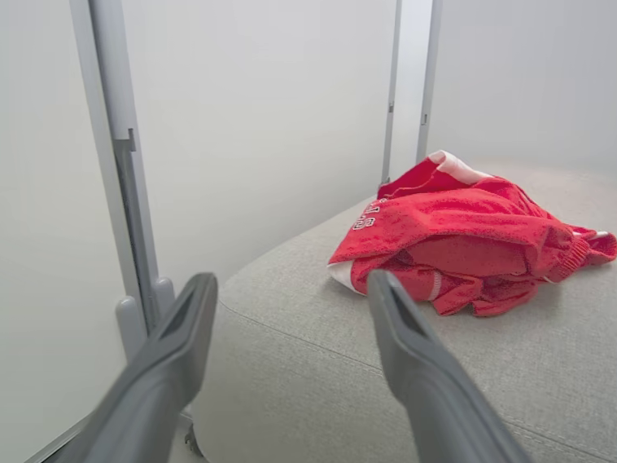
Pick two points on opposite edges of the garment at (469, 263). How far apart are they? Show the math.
Real size ≈ 13.4 cm
Endpoints: (447, 313), (508, 181)
Apparent size = √((508 - 447)² + (313 - 181)²) = 145 px
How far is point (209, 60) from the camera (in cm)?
71.6
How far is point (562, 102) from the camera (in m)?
1.18
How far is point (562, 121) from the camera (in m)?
1.19
